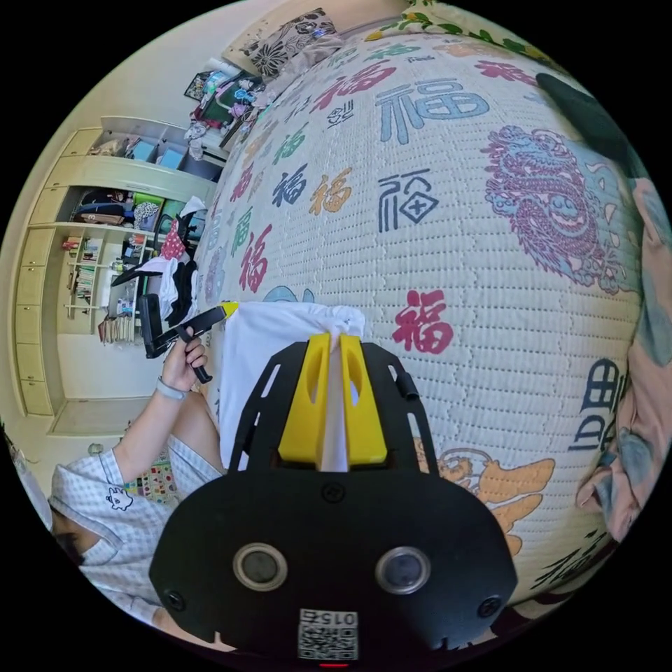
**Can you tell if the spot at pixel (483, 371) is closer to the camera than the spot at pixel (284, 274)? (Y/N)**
Y

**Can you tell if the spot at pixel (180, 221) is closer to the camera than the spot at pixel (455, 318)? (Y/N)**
N

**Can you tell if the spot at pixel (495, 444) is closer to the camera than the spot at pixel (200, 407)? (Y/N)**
Y

